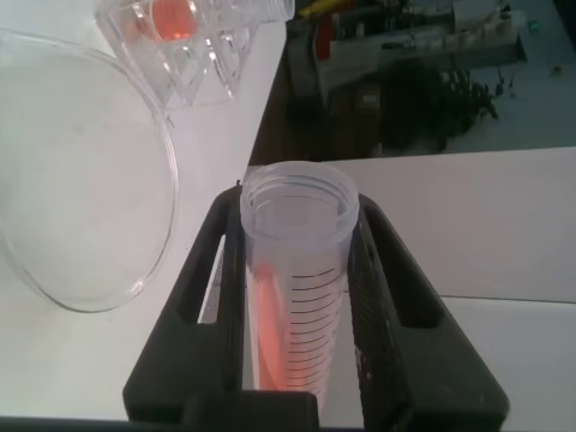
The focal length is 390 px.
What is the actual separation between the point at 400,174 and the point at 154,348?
1131 mm

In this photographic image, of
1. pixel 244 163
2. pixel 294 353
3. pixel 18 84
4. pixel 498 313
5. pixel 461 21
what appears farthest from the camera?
pixel 461 21

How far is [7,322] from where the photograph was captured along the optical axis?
0.18m

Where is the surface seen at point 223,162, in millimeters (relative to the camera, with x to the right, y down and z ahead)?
(-71, -59, 426)

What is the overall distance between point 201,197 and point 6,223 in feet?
0.66

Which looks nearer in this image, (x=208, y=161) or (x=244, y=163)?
(x=208, y=161)

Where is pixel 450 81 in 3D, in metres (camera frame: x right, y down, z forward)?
(1.185, -0.989, 2.938)

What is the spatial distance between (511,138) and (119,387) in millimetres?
3187

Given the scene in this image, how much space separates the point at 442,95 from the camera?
293.1 centimetres

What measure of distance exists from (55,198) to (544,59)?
367.0 cm

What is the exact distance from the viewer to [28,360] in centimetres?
19.0

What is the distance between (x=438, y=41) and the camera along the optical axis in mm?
2841

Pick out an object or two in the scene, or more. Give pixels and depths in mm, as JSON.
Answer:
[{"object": "tube", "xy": [293, 288], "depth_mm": 113}]

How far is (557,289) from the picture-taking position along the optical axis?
0.95m

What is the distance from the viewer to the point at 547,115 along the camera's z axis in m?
2.87

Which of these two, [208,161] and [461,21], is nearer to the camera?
[208,161]

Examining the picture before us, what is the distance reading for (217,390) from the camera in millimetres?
64

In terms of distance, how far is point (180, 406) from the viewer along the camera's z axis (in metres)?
0.06
